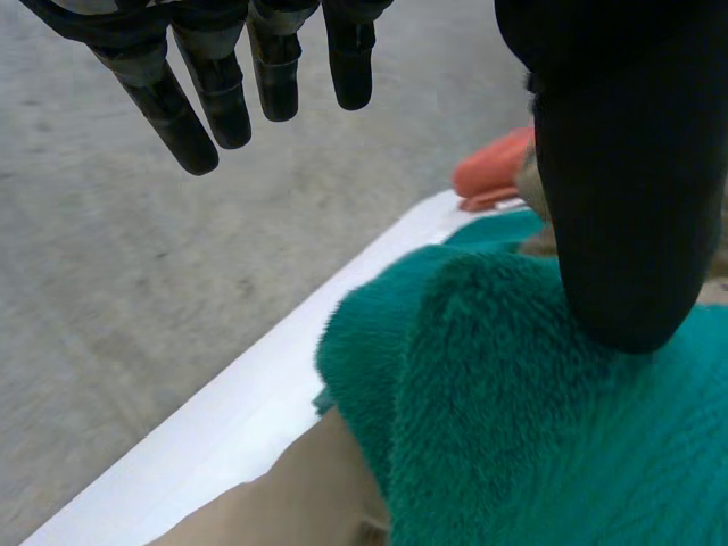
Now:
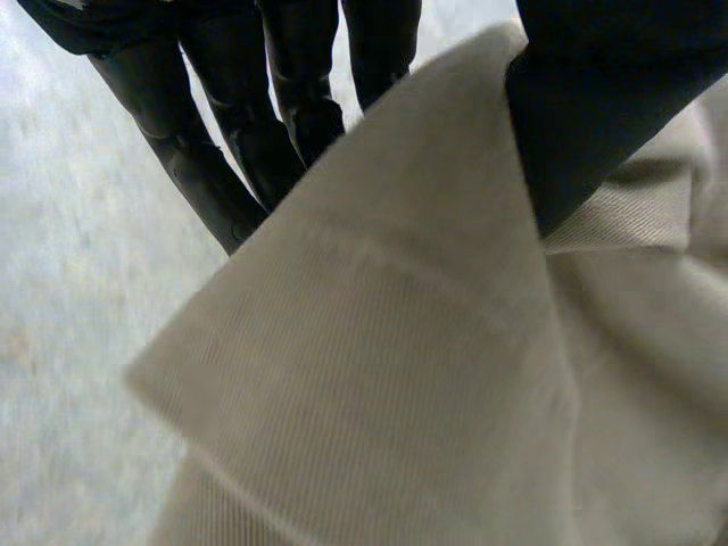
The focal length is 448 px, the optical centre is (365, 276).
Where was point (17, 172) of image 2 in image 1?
out of view
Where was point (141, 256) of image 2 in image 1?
out of view
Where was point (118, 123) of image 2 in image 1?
out of view
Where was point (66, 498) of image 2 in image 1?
out of view
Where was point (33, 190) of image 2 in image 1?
out of view
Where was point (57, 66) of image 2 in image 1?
out of view
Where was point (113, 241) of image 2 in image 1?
out of view
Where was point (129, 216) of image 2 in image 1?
out of view
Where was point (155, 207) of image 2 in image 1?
out of view
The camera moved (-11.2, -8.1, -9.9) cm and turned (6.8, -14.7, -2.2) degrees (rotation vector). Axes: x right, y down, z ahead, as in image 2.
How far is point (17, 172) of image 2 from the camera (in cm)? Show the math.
Match in image 1: out of view, so can't triangulate
Estimated depth ≈ 51.0 cm
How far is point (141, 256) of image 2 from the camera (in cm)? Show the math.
Match in image 1: out of view, so can't triangulate
Estimated depth ≈ 56.5 cm
